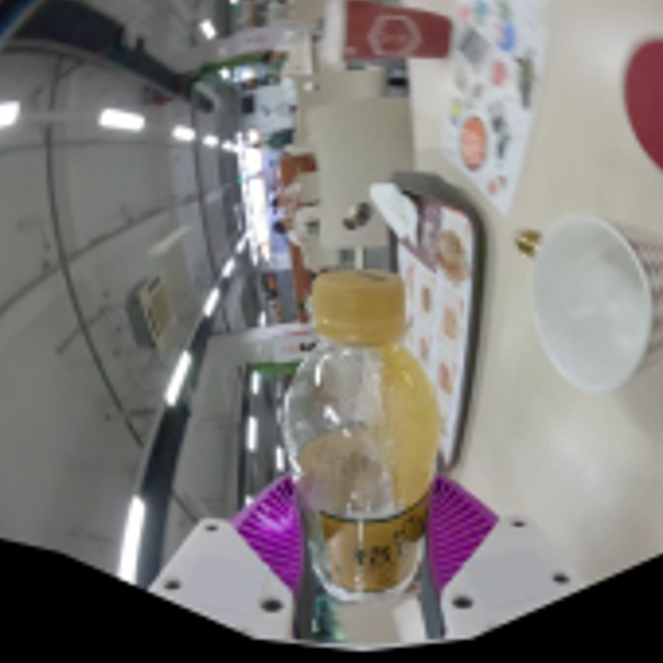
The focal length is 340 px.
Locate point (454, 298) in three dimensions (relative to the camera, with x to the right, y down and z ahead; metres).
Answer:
(0.141, -0.039, 0.376)

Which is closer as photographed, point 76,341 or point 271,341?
point 76,341

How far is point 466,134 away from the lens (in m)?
0.28

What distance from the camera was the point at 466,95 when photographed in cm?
25.8

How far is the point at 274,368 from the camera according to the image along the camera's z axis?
7.69 meters

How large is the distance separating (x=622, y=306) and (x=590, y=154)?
0.313 ft

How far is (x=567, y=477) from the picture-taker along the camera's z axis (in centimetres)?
20.0

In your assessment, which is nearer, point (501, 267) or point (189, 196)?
point (501, 267)

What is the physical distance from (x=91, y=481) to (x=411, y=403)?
4010 millimetres

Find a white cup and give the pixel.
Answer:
[614, 298]

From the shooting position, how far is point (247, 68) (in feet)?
15.98

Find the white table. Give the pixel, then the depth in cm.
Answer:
(512, 415), 28.7 cm

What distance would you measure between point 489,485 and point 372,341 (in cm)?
35.6

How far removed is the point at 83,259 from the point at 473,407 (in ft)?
14.25

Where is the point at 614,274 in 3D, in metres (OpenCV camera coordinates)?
(0.153, -0.033, 0.136)

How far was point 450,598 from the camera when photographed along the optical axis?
56 millimetres

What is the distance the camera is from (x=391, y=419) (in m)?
0.09

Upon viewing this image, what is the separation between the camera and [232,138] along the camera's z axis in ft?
21.60

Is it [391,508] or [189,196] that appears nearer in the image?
[391,508]
